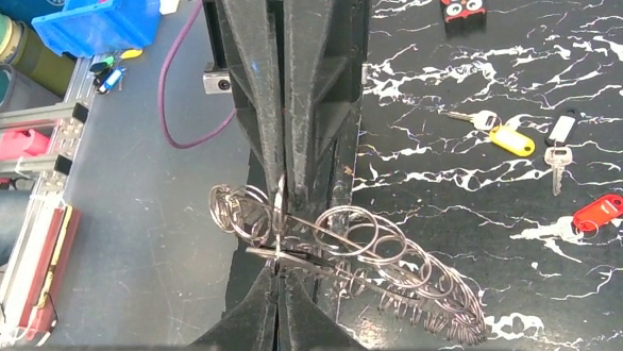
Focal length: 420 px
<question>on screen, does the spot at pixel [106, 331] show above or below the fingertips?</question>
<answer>below</answer>
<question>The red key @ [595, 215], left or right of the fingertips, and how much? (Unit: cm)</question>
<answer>30.4 to the right</answer>
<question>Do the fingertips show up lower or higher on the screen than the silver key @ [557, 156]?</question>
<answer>lower</answer>
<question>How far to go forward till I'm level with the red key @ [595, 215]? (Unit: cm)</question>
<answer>18.1</answer>
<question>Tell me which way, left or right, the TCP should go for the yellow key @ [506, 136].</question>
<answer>right</answer>
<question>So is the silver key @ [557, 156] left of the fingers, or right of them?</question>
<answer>right</answer>
